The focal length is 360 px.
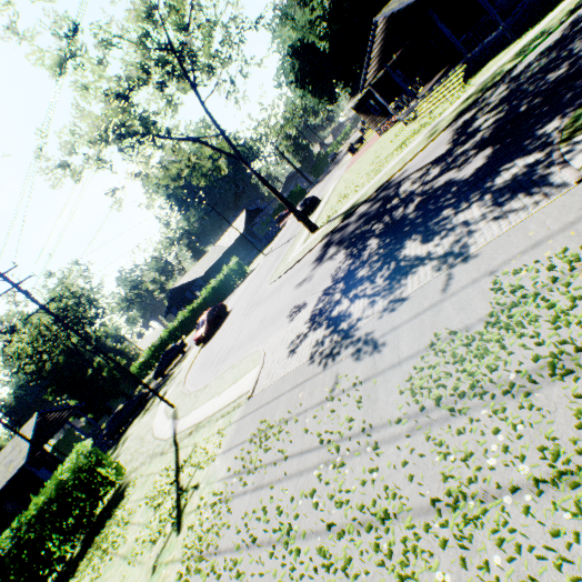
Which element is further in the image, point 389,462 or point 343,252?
point 343,252

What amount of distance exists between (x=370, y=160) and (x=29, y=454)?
35.7 metres

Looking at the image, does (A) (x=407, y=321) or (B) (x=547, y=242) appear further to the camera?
(A) (x=407, y=321)

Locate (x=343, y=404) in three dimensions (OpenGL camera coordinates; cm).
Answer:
(102, -220, -698)

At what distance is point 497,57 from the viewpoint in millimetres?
19361

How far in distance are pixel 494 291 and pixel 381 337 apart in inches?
101

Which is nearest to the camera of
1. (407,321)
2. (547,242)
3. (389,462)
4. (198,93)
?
(389,462)

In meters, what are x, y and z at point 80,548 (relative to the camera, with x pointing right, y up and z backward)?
(-8.87, -10.80, -15.21)

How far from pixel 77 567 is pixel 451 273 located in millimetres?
16632

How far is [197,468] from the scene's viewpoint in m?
11.0

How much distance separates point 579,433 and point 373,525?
8.52 feet

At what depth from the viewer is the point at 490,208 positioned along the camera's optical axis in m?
7.83

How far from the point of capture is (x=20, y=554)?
1380 centimetres

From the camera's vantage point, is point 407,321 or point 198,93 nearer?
point 407,321

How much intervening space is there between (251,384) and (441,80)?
74.6 ft

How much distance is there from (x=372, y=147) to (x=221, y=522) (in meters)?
37.7

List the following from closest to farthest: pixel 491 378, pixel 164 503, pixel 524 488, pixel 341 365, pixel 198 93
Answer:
1. pixel 524 488
2. pixel 491 378
3. pixel 341 365
4. pixel 164 503
5. pixel 198 93

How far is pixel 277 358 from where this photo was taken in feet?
40.2

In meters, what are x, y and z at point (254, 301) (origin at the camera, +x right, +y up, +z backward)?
(-2.60, -0.72, -25.51)

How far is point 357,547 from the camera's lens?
4526 mm

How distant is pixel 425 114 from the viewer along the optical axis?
80.7ft

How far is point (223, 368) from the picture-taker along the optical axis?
1809 cm

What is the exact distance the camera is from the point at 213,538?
7.32 meters
